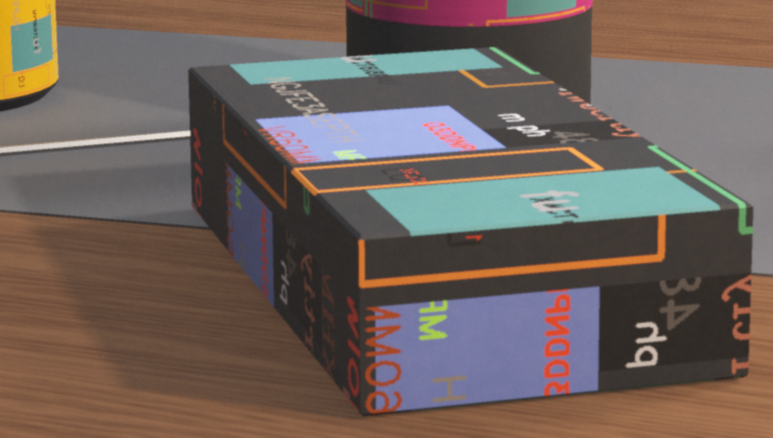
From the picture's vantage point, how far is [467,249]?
0.555 m

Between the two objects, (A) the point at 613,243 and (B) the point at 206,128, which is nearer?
(A) the point at 613,243

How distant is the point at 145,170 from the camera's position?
0.767 metres

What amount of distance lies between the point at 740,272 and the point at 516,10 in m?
0.211

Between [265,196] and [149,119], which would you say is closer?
[265,196]

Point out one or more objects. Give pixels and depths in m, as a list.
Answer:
- box (468, 230): 0.554 m

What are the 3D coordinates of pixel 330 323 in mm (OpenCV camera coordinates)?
(-12, 23, 578)

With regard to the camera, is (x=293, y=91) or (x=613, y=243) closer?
(x=613, y=243)

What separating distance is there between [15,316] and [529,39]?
0.680ft

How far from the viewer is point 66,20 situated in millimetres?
994

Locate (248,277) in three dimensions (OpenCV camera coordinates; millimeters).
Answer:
(-35, 15, 663)

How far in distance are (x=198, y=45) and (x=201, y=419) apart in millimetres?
398

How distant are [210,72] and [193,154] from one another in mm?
25

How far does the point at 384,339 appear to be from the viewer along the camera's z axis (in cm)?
55.5

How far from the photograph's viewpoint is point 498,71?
0.705 m

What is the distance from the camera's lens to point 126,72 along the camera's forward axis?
2.950ft

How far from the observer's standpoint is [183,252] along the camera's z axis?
26.99 inches

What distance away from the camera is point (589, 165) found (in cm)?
60.4
